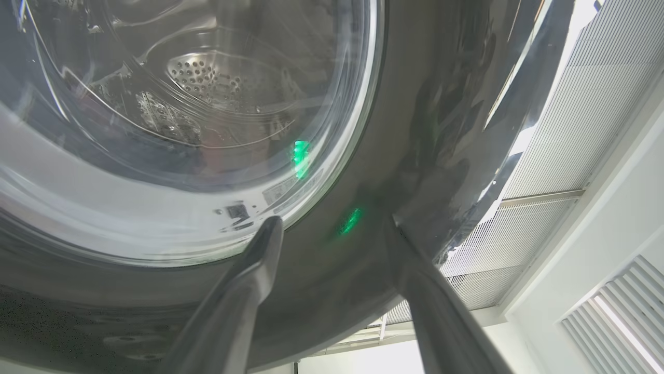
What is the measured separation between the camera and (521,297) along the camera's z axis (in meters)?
1.902

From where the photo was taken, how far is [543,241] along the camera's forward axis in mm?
1696
